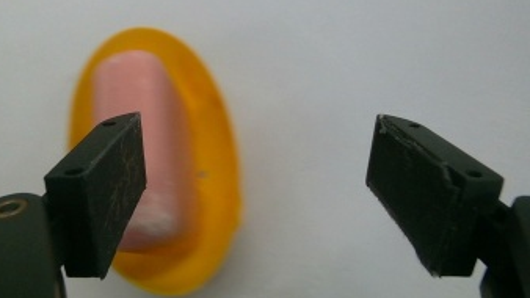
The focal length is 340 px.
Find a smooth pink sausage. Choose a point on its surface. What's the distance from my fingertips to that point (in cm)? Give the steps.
Where the fingertips would meet: pixel (250, 129), depth ≈ 10.8 cm
Smooth pink sausage: pixel (134, 88), depth ≈ 15.7 cm
Ahead = object depth - fingertip depth = 15.7 - 10.8 = 4.9 cm
Right of the fingertips ≈ -5.1 cm
Down from the fingertips ≈ -2.1 cm
Straight-line distance = sqrt(ahead^2 + right^2 + down^2) = sqrt(4.9^2 + (-5.1)^2 + (-2.1)^2) = 7.4 cm
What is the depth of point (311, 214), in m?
0.188
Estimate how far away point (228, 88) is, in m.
0.222
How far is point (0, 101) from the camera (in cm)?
21.8
